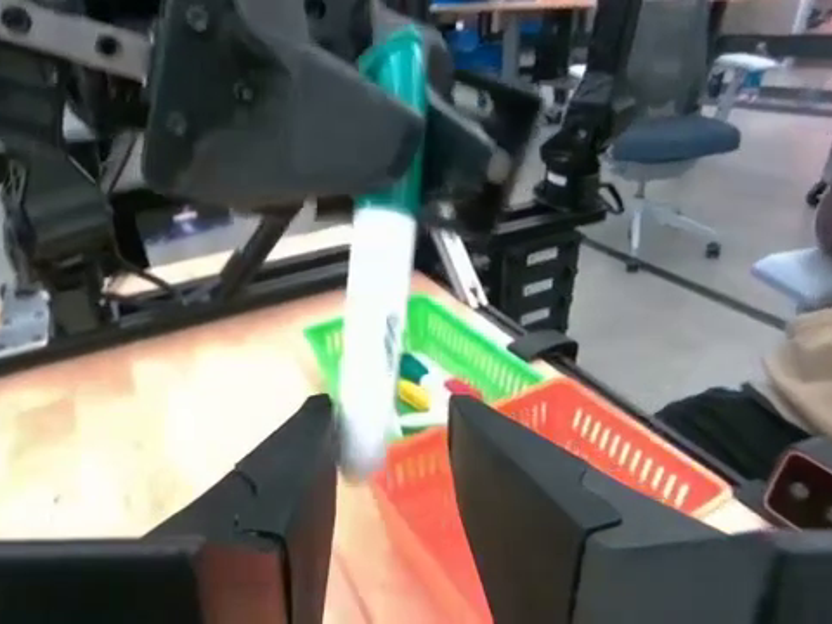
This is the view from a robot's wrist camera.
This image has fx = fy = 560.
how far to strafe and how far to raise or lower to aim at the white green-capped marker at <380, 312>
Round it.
Left: 0 centimeters; up: 2 centimeters

